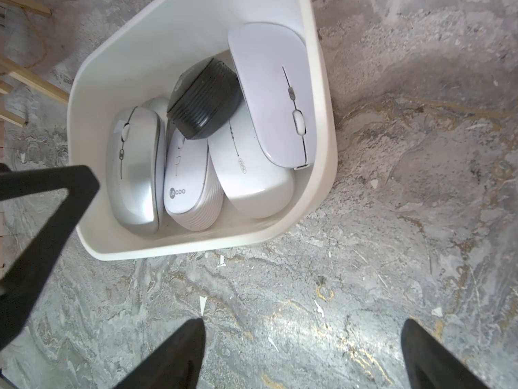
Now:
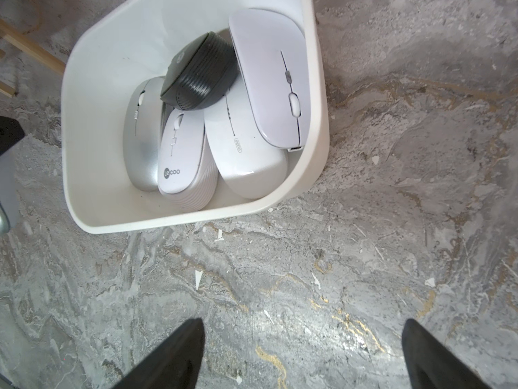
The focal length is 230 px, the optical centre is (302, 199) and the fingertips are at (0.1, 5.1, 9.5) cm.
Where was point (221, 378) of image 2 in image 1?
out of view
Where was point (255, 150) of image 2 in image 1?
[260, 170]
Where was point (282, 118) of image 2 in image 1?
[286, 137]
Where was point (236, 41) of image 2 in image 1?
[237, 60]
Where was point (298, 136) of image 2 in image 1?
[305, 154]
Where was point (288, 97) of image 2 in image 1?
[292, 114]
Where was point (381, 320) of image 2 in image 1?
[388, 350]
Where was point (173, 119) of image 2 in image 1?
[177, 137]
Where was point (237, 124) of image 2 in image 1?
[240, 144]
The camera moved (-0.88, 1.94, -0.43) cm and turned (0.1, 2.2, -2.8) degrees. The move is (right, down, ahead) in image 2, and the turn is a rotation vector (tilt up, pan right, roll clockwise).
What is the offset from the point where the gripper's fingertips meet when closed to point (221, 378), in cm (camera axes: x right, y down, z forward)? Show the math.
Match in image 1: out of view, so can't triangulate
Depth by eye: about 21.8 cm
Right of the camera: about -7.6 cm
Down from the camera: about 15.8 cm
From the fingertips = (right, down, depth) - fingertips = (-7.6, 15.8, 21.8) - (0.1, 5.1, 9.5) = (-7.7, 10.7, 12.3) cm
If I closed now, would that point be between the fingertips? no
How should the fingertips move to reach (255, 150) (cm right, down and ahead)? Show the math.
Match in image 1: (260, 170)
Lens distortion: small, but non-square pixels can throw off triangulation
Depth by eye: about 17.6 cm
Right of the camera: about -3.6 cm
Down from the camera: about -3.5 cm
From the fingertips = (right, down, depth) - fingertips = (-3.6, -3.5, 17.6) - (0.1, 5.1, 9.5) = (-3.7, -8.6, 8.1) cm
If I closed now, would that point be between the fingertips? no
